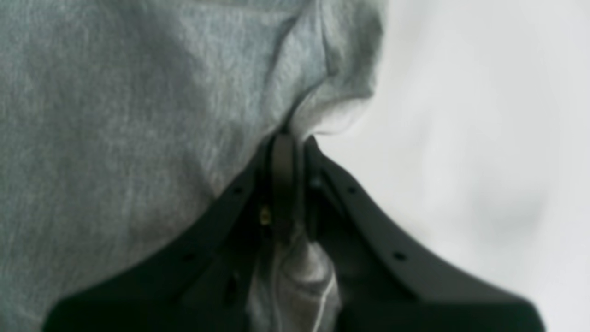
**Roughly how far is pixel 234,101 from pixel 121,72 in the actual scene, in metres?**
Approx. 0.053 metres

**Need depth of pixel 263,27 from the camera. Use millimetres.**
Approx. 117 millimetres

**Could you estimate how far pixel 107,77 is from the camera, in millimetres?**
Approx. 113 millimetres

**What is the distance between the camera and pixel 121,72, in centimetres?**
Approx. 11.4 centimetres

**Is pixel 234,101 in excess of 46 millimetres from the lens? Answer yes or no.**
Yes

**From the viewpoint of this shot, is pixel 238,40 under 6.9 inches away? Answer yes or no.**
Yes

